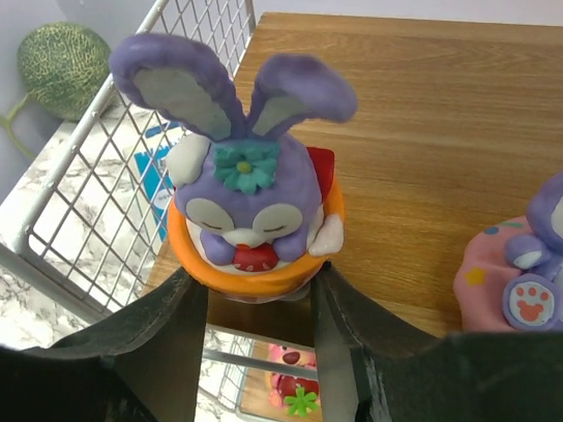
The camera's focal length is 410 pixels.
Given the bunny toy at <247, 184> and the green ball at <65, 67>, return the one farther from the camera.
the green ball
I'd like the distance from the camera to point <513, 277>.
approx. 116 mm
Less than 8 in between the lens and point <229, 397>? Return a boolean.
false
